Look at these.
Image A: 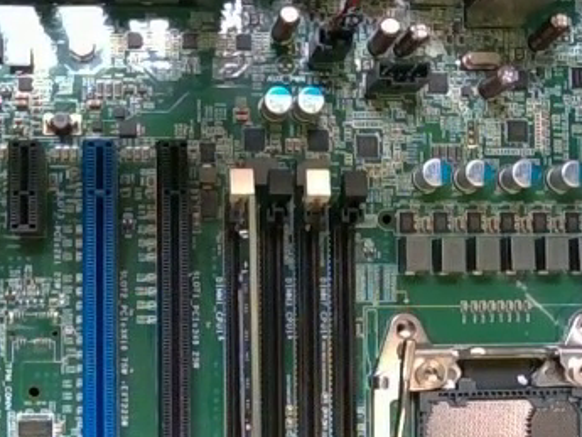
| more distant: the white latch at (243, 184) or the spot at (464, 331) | The spot at (464, 331) |
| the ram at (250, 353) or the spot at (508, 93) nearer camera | The ram at (250, 353) |
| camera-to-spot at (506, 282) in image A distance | 20.7 centimetres |
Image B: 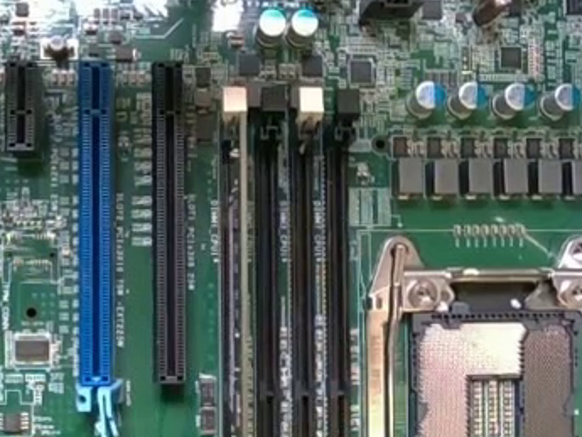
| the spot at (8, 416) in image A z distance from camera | 17.4 centimetres |
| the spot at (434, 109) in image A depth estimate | 21.1 centimetres |
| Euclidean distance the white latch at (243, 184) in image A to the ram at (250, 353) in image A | 4.9 centimetres |
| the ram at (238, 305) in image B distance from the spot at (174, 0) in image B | 9.2 centimetres |
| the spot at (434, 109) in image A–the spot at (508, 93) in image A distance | 2.4 centimetres |
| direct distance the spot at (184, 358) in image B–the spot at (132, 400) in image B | 2.0 centimetres |
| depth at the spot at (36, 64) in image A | 19.0 centimetres |
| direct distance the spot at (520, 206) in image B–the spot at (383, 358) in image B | 6.2 centimetres |
